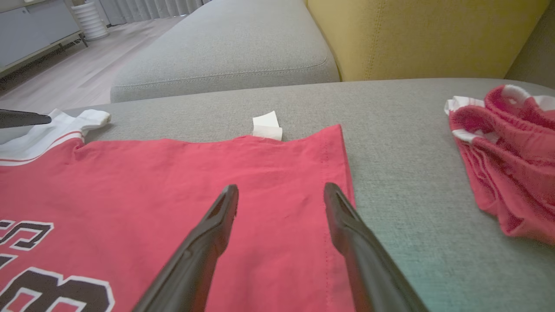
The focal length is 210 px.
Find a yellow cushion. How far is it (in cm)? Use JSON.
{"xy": [425, 34], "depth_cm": 34.3}
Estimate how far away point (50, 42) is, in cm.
189.3
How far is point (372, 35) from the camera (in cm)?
37.3
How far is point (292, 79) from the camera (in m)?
0.460
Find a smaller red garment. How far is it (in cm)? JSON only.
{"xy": [507, 152], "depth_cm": 13.1}
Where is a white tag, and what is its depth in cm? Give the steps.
Pixel: (267, 125)
Opposite edges: (253, 124), (278, 125)
Size in pixels = √((278 − 253)² + (125 − 124)²) = 25 px
Actual size ≈ 2.6 cm
Depth = focal length × actual size / size in pixels = 210 × 2.6 / 25 = 21.8 cm
